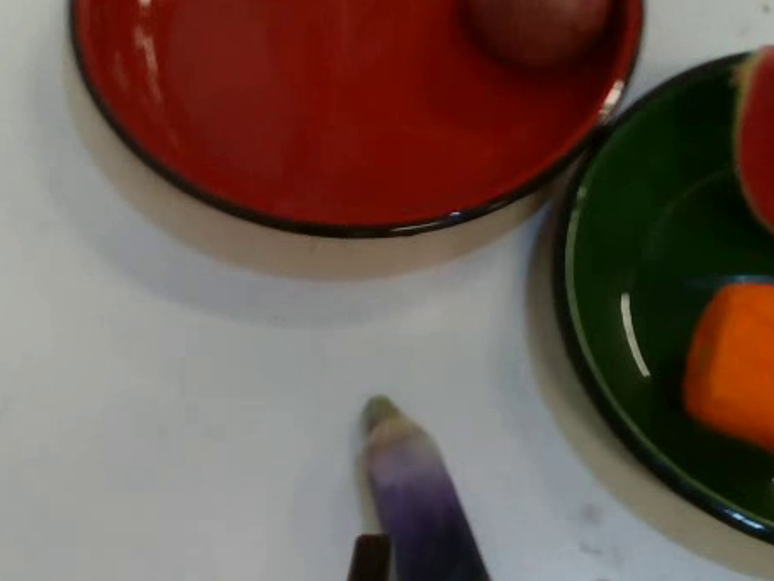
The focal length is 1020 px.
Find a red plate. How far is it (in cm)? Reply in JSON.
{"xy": [294, 129], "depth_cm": 45.4}
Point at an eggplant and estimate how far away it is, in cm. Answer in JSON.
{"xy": [433, 552], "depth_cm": 35.3}
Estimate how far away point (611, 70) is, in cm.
43.4
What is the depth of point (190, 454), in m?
0.40
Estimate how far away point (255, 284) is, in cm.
42.7
